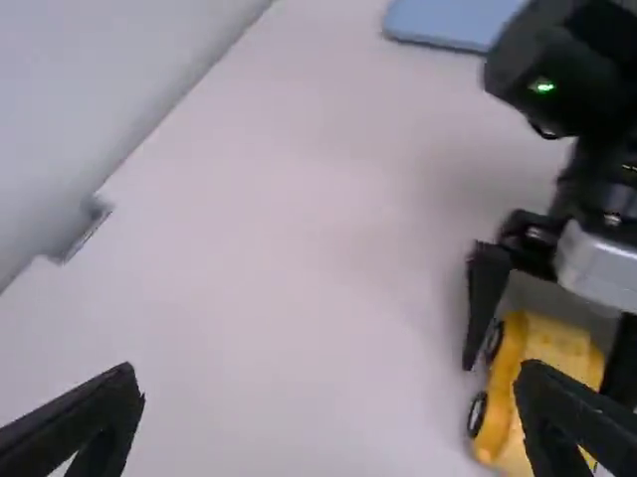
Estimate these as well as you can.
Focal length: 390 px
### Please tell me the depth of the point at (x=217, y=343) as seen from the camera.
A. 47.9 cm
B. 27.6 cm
B

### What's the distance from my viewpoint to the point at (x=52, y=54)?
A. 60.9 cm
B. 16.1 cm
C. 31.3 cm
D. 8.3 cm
C

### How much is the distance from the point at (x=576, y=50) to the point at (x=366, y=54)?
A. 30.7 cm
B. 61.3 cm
A

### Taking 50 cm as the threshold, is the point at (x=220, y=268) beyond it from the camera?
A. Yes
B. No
B

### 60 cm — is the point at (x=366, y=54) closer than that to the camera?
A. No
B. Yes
B

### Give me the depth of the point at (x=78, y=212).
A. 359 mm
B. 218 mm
A

